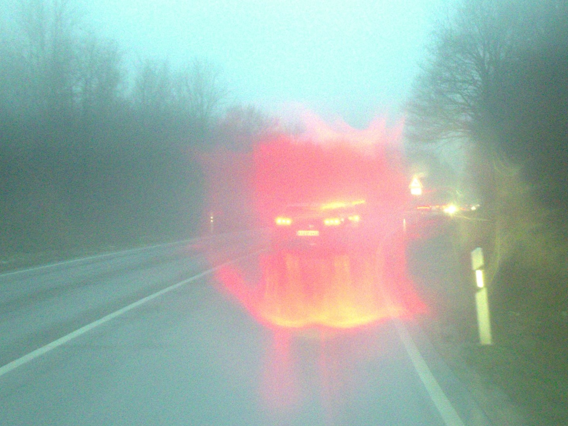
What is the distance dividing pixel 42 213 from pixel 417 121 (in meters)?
30.8

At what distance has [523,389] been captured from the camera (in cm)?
1141

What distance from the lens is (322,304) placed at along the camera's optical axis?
97.8 ft

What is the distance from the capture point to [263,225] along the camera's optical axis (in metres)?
29.9

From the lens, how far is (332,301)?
97.5 ft

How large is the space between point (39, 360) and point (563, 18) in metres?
19.7

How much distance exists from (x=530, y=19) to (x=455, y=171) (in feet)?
159

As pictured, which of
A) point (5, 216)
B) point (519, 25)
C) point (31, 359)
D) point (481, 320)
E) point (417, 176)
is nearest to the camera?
point (31, 359)

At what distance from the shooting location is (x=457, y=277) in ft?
47.7

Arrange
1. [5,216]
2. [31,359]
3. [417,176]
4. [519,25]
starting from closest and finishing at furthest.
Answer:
1. [31,359]
2. [519,25]
3. [5,216]
4. [417,176]

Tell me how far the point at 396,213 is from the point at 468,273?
209 ft

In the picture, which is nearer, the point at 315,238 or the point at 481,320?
the point at 481,320

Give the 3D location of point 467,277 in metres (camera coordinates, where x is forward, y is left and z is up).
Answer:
(14.57, -2.01, -0.71)

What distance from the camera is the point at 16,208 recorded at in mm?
53735

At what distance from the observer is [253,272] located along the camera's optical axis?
29958 millimetres

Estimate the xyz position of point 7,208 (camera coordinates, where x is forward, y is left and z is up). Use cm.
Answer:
(5341, 1106, 16)

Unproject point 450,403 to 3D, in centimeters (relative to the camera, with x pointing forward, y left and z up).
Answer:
(1026, -128, -146)

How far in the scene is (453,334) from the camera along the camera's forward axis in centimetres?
1656

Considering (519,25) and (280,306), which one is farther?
(519,25)

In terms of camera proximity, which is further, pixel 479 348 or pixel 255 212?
pixel 255 212

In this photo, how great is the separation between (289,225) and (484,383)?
58.8 feet

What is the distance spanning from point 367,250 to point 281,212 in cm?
211

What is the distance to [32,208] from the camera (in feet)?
174
